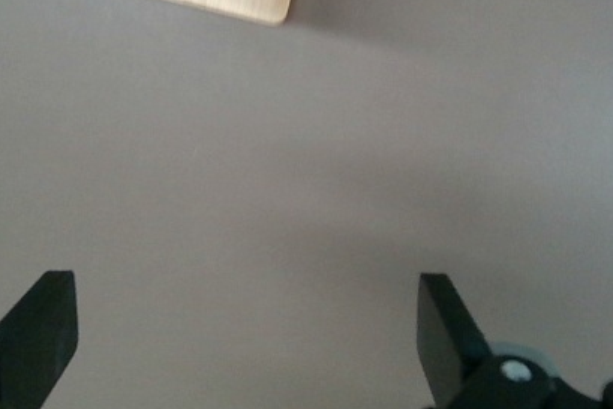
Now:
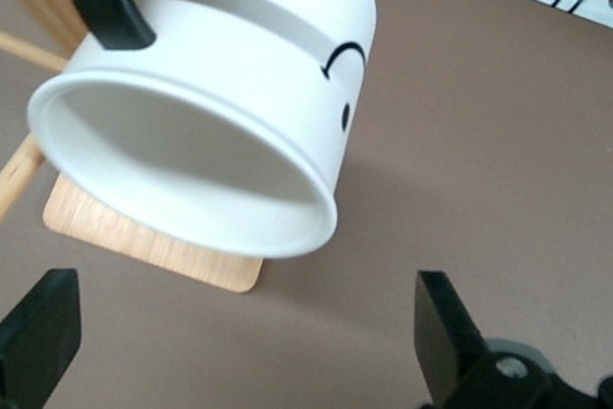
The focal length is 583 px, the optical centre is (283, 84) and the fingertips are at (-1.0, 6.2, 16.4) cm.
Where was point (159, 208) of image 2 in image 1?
out of view
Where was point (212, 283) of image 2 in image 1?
[253, 18]
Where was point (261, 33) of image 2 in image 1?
out of view
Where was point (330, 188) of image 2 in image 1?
out of view
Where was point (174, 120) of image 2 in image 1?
out of view
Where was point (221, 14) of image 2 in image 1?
out of view
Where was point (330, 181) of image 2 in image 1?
out of view
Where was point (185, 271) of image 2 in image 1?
[233, 11]
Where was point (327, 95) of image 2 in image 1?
out of view
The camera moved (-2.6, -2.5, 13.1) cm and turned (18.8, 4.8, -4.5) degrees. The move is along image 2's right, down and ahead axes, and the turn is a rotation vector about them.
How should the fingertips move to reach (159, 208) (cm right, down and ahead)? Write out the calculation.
Match in image 1: out of view, so can't triangulate
Depth by eye ≈ 21.2 cm
Right of the camera = (x - centre x) · depth / focal length = (159 - 283) · 21.2 / 583 = -4.5 cm
Down from the camera = (y - centre y) · depth / focal length = (208 - 84) · 21.2 / 583 = 4.5 cm
From the fingertips = (right, down, depth) - fingertips = (-4.5, 4.5, 21.2) - (-1.0, 6.2, 16.4) = (-3.5, -1.7, 4.8) cm
Between the fingers? no
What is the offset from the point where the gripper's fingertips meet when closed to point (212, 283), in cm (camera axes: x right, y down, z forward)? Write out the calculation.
Match in image 1: (253, 18)
Lens distortion: small
With the camera's turn undone = (253, 18) rotated by (-18.8, -4.8, 4.5) degrees = (200, 207)
Disparity in y = 207 - 283 = -76 px
Pixels from centre = 207 - 84 = 123 px
Depth = (focal length · move down - pixels from centre · move ahead) / disparity = (583 · (-2.5) - 123 · 13.1) / (-76) = (-1457.5 - 1611.3) / (-76) = -3068.8 / (-76) = 40.4 cm
Right of the camera = (x - centre x) · depth / focal length = (212 - 283) · 40.4 / 583 = -4.9 cm
Down from the camera = (y - centre y) · depth / focal length = (283 - 84) · 40.4 / 583 = 13.8 cm
From the fingertips = (right, down, depth) - fingertips = (-4.9, 13.8, 40.4) - (-1.0, 6.2, 16.4) = (-3.9, 7.6, 24.0) cm
Between the fingers? no
